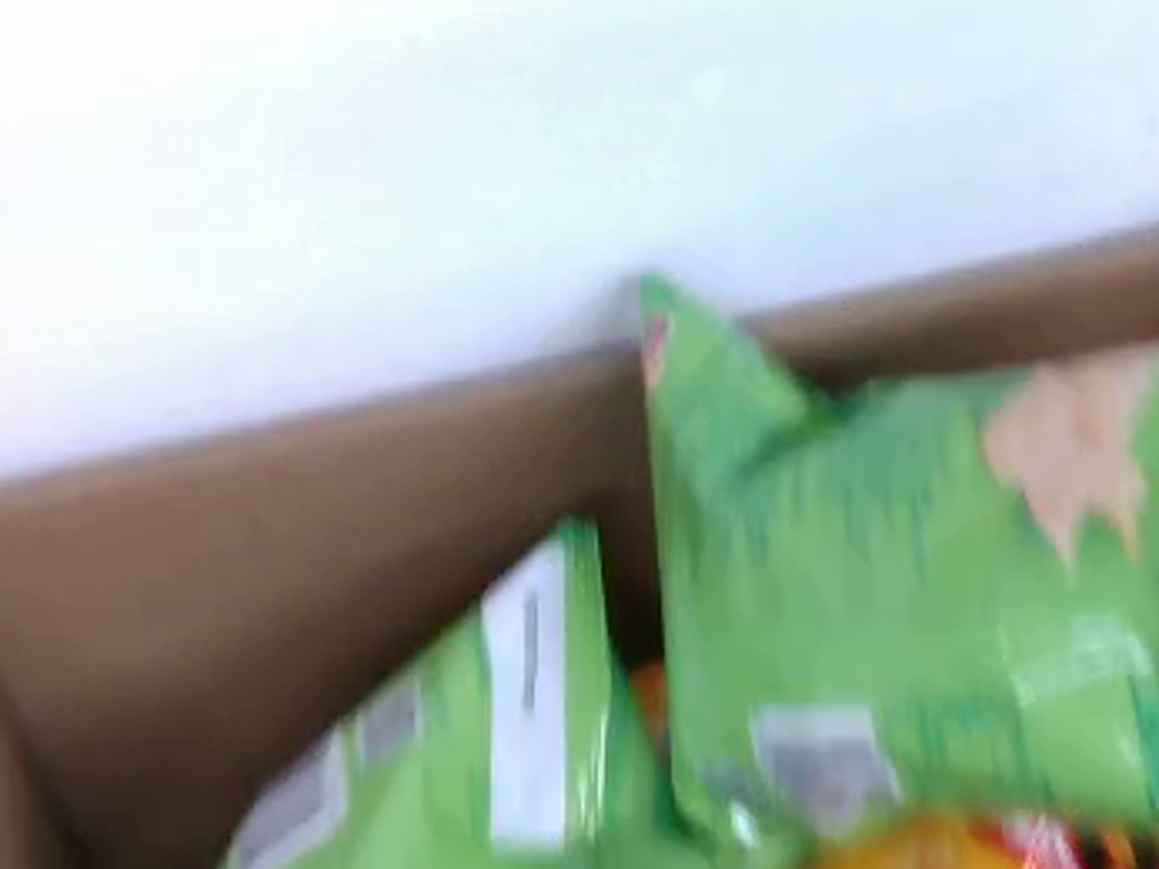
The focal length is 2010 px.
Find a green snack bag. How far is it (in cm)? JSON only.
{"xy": [1077, 586], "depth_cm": 36.6}
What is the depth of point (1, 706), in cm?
44.5
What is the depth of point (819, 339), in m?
0.473
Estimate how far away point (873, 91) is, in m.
0.439
